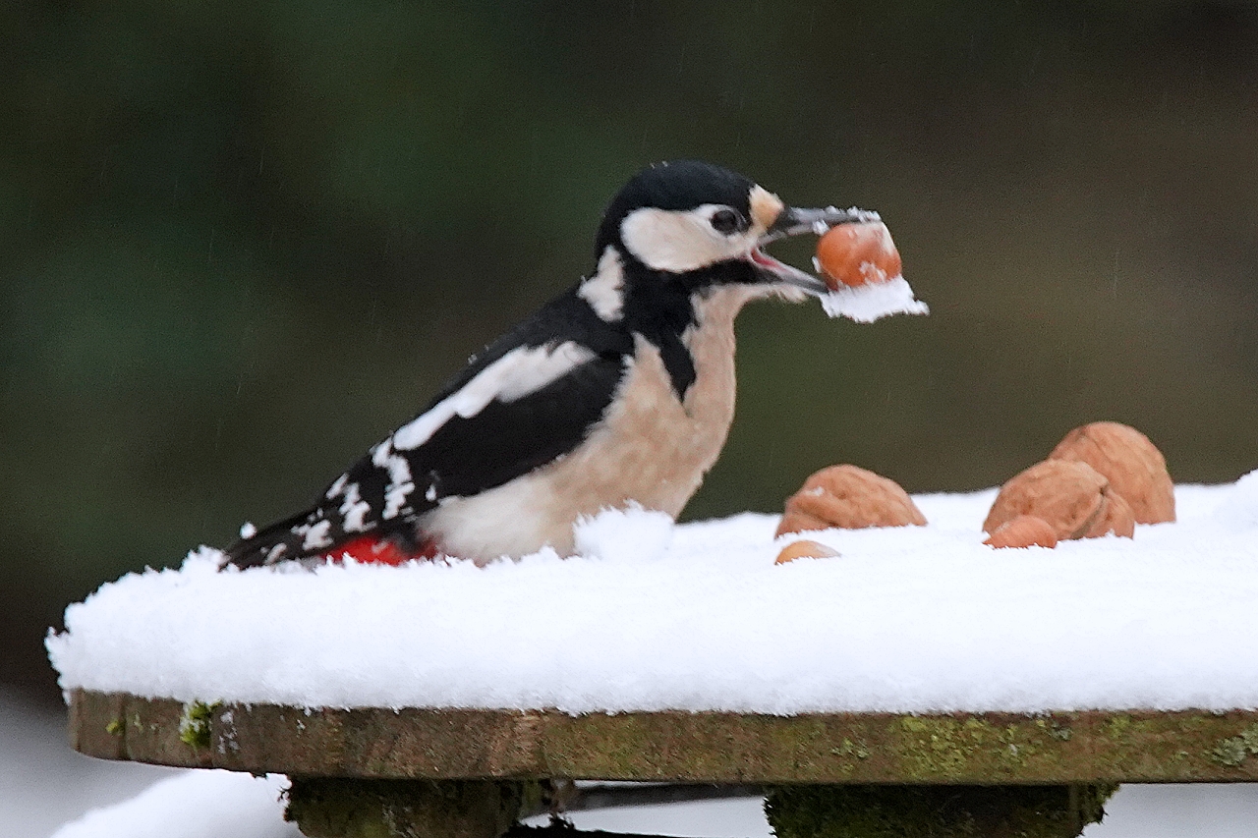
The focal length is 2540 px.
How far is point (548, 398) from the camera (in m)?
0.752
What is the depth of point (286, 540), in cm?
74.8
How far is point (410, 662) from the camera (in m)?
0.573
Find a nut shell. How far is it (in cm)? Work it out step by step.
Location: (1061, 501)
Edges: (998, 494), (1130, 509)
Size in the image = sqrt((1130 - 998)^2 + (509 - 494)^2) = 133 px
Physical size: about 3.7 cm
Distance = focal length * physical size / size in the image = 2540 * 3.7 / 133 = 70.7 cm
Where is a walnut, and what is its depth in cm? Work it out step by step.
Location: (848, 502)
Edges: (786, 503), (912, 501)
Size in the image = sqrt((912 - 786)^2 + (503 - 501)^2) = 126 px
Physical size: about 3.8 cm
Distance = focal length * physical size / size in the image = 2540 * 3.8 / 126 = 76.6 cm
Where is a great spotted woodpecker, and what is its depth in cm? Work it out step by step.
Location: (576, 388)
Edges: (234, 564), (858, 211)
Size in the image = sqrt((858 - 234)^2 + (564 - 211)^2) = 717 px
Physical size: about 21.5 cm
Distance = focal length * physical size / size in the image = 2540 * 21.5 / 717 = 76.2 cm
